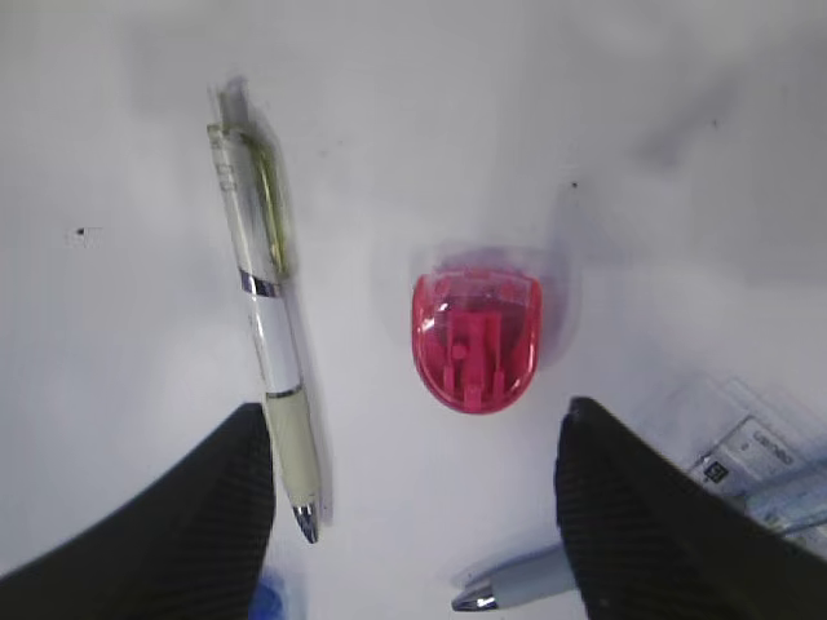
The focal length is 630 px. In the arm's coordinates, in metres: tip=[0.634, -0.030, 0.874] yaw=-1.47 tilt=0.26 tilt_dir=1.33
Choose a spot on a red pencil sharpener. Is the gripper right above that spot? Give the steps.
Red pencil sharpener: pixel (478, 317)
Where the gripper would land: (457, 305)
Error right in the image ≈ 0.007 m
Error up in the image ≈ -0.004 m
Image right, in the arm's axes = (cos(yaw), sin(yaw)) = (cos(-1.47), sin(-1.47)) = (0.101, -0.995)
Image up, in the arm's axes = (-sin(yaw), cos(yaw)) = (0.995, 0.101)
Move = error right × image right + error up × image up = 0.007 × (0.101, -0.995) + (-0.004) × (0.995, 0.101) = (-0.003, -0.007) m
Target = tip + move = (0.634, -0.030) + (-0.003, -0.007) = (0.631, -0.037) m
Length of the move = √((-0.003)² + (-0.007)²) = 0.008 m
Lined up (within 0.02 m)? 0.008 < 0.02, so yes
